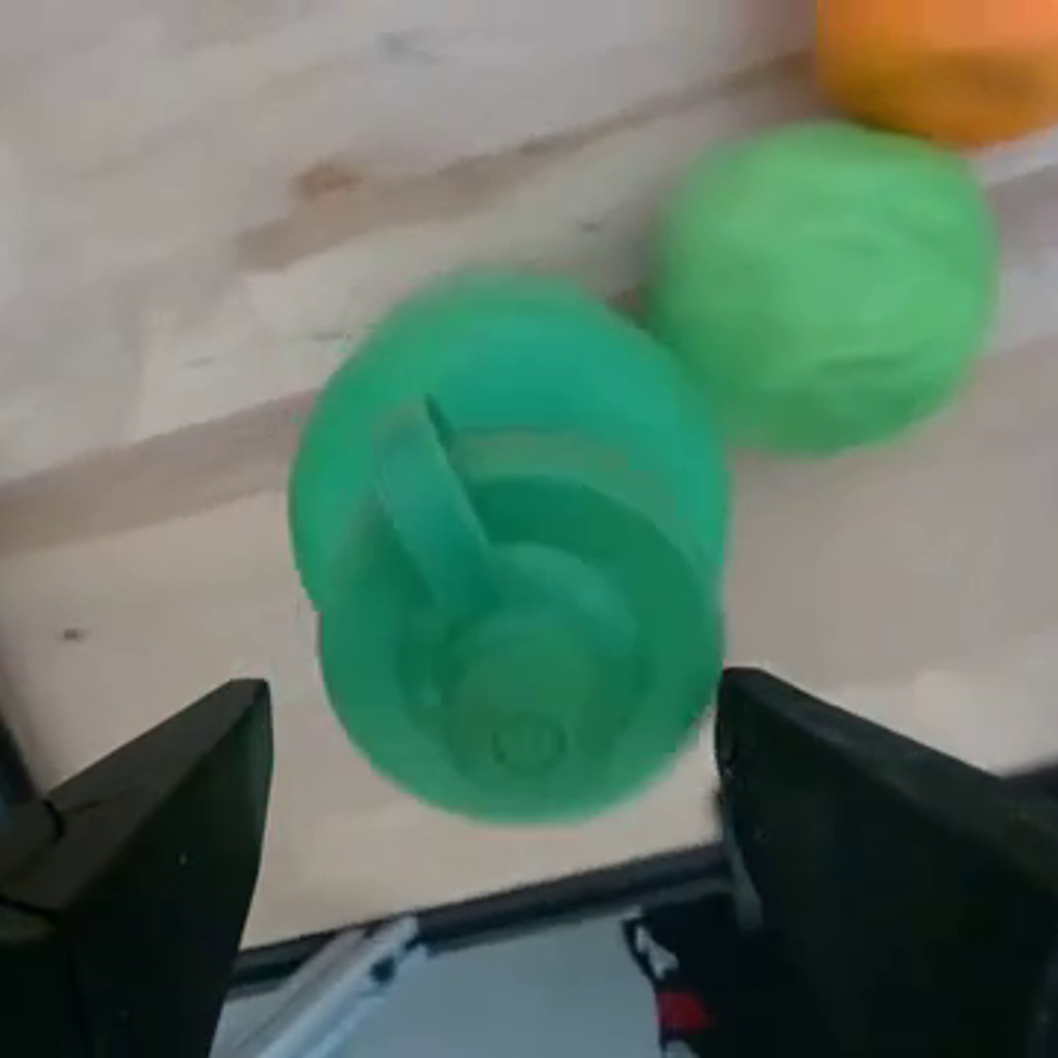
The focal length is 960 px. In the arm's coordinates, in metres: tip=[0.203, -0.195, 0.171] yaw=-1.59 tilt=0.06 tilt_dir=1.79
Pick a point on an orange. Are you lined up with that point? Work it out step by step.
Orange: pixel (968, 45)
Spot straight below the gripper: (489, 704)
Gap right in the picture ≈ 0.095 m
Gap up in the picture ≈ 0.082 m
Picture right, in the arm's axes = (cos(yaw), sin(yaw)) = (cos(-1.59), sin(-1.59)) = (-0.019, -1.000)
Picture up, in the arm's axes = (-sin(yaw), cos(yaw)) = (1.000, -0.019)
Move = gap right · picture right + gap up · picture up = 0.095 · (-0.019, -1.000) + 0.082 · (1.000, -0.019) = (0.080, -0.097) m
Target = tip + move = (0.203, -0.195) + (0.080, -0.097) = (0.283, -0.292) m
Distance to move = √(0.080² + (-0.097)²) = 0.126 m
Lined up (within 0.02 m)? 0.126 ≥ 0.02, so no
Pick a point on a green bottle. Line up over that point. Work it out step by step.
Green bottle: pixel (504, 559)
Spot straight below the gripper: (489, 704)
Gap right in the picture ≈ 0.002 m
Gap up in the picture ≈ 0.019 m
Picture right, in the arm's axes = (cos(yaw), sin(yaw)) = (cos(-1.59), sin(-1.59)) = (-0.019, -1.000)
Picture up, in the arm's axes = (-sin(yaw), cos(yaw)) = (1.000, -0.019)
Move = gap right · picture right + gap up · picture up = 0.002 · (-0.019, -1.000) + 0.019 · (1.000, -0.019) = (0.019, -0.002) m
Target = tip + move = (0.203, -0.195) + (0.019, -0.002) = (0.222, -0.197) m
Distance to move = √(0.019² + (-0.002)²) = 0.019 m
Lined up before moving (within 0.02 m)? 0.019 < 0.02, so yes
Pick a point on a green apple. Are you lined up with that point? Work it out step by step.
Green apple: pixel (827, 280)
Spot straight below the gripper: (489, 704)
Gap right in the picture ≈ 0.073 m
Gap up in the picture ≈ 0.036 m
Picture right, in the arm's axes = (cos(yaw), sin(yaw)) = (cos(-1.59), sin(-1.59)) = (-0.019, -1.000)
Picture up, in the arm's axes = (-sin(yaw), cos(yaw)) = (1.000, -0.019)
Move = gap right · picture right + gap up · picture up = 0.073 · (-0.019, -1.000) + 0.036 · (1.000, -0.019) = (0.035, -0.074) m
Target = tip + move = (0.203, -0.195) + (0.035, -0.074) = (0.238, -0.269) m
Distance to move = √(0.035² + (-0.074)²) = 0.082 m
Lined up (within 0.02 m)? 0.082 ≥ 0.02, so no
